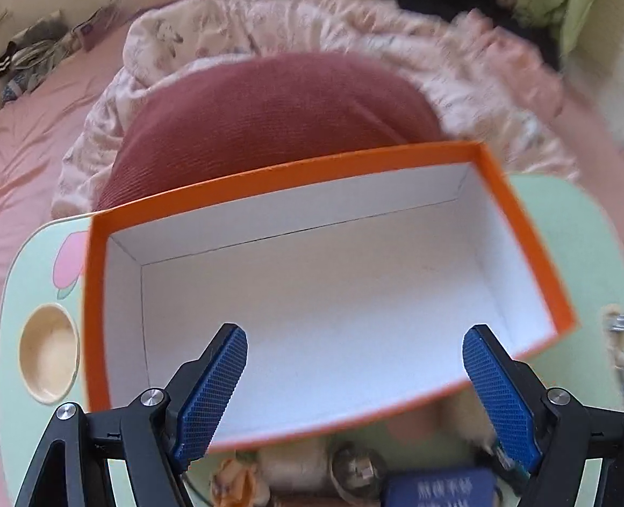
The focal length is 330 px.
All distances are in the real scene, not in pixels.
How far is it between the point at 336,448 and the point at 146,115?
1.062ft

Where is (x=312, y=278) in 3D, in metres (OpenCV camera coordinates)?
(0.000, 0.016, 0.213)

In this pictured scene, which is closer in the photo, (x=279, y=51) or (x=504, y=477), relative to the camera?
(x=504, y=477)

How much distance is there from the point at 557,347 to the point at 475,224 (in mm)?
112

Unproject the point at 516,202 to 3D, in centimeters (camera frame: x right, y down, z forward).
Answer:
(11.5, -2.9, 16.0)

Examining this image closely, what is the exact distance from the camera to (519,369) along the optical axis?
0.075 meters

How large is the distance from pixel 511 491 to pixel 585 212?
25.5 cm

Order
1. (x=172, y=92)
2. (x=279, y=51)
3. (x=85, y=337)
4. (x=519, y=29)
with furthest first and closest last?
(x=519, y=29) → (x=279, y=51) → (x=172, y=92) → (x=85, y=337)

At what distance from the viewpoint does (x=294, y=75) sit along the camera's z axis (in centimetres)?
25.6

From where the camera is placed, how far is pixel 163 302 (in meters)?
0.206

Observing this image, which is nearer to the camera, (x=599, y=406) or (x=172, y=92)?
(x=599, y=406)

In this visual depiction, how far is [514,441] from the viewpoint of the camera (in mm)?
63

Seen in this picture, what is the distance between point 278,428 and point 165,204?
0.467 ft

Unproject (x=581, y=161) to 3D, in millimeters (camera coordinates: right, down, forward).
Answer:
(572, -198, 516)

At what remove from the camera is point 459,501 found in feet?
0.421

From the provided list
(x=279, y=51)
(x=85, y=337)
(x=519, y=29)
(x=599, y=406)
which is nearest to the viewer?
(x=85, y=337)

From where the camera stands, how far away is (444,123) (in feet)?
1.163

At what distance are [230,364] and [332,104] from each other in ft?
0.699

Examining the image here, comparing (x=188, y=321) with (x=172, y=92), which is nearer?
(x=188, y=321)

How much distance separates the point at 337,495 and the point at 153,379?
0.130 m

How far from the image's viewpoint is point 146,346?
19.2 centimetres

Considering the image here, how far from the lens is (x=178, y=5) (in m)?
0.429

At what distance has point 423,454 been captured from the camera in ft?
0.531
